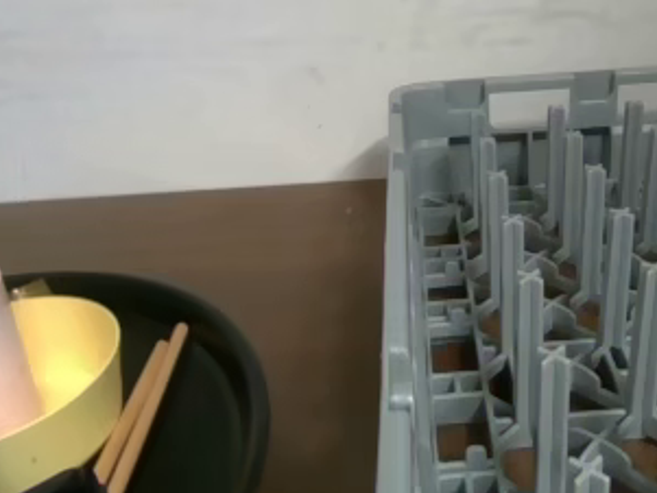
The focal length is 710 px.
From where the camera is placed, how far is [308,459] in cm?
34.3

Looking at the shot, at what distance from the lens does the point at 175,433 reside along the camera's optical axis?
368 mm

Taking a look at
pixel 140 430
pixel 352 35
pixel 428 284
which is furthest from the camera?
pixel 352 35

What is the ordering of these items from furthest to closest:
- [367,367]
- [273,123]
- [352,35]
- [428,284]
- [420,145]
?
[273,123]
[352,35]
[420,145]
[428,284]
[367,367]

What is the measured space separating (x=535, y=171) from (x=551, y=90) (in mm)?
62

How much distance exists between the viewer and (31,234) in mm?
617

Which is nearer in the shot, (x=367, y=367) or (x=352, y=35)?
(x=367, y=367)

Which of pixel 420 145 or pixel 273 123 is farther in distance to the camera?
pixel 273 123

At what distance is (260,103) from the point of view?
0.614 m

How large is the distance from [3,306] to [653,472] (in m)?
0.301

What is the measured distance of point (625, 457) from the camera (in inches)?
11.42

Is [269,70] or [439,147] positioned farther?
[269,70]

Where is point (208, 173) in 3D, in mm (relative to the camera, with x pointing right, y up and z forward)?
(-103, 65, 652)

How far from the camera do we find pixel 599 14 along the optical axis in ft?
1.784

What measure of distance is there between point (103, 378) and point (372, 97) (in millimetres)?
342

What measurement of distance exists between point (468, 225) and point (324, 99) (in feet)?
0.608

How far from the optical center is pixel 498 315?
405 millimetres

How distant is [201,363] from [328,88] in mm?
282

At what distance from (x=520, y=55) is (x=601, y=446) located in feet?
1.202

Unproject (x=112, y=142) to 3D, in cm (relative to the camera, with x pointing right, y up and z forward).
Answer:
(-18.3, 9.0, 64.8)

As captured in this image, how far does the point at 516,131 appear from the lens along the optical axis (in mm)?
522

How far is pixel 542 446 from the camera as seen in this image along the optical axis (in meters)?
0.253

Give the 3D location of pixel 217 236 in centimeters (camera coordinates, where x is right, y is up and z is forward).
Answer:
(-8.3, 0.8, 57.0)
